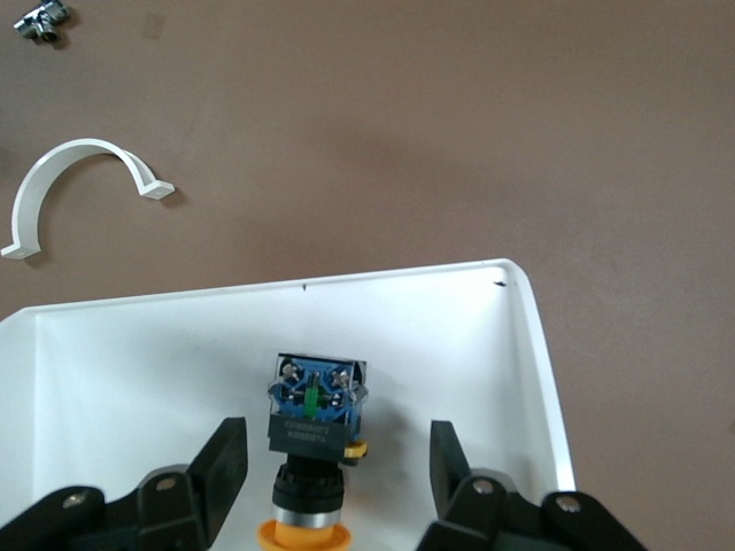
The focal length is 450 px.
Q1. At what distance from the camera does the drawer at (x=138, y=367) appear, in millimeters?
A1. 226 millimeters

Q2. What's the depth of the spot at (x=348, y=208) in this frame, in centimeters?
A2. 44 centimeters

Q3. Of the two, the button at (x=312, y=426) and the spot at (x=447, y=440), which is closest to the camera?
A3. The spot at (x=447, y=440)

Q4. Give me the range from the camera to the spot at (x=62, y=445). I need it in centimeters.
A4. 23 centimeters

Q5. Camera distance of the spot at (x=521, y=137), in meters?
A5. 0.41 meters

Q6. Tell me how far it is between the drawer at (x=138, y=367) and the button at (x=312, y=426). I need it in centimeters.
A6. 11 centimeters

